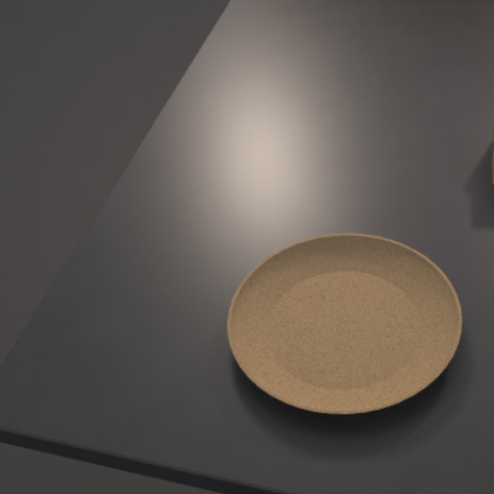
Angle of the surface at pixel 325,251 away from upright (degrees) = 62
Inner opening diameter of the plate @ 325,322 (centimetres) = 22
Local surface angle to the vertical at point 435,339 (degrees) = 67
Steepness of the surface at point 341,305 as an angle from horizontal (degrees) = 0
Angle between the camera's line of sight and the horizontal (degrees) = 44
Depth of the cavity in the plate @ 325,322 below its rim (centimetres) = 2
